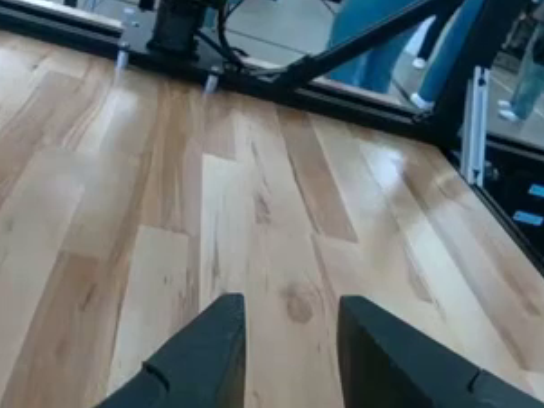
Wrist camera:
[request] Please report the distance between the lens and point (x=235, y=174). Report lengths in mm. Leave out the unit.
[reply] 531
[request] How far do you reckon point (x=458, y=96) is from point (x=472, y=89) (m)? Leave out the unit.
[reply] 0.027
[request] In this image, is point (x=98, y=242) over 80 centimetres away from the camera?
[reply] No
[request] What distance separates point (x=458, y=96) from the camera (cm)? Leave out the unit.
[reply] 77.4
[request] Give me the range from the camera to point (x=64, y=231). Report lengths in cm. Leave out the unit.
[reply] 37.4
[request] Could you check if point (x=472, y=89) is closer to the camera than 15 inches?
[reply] No
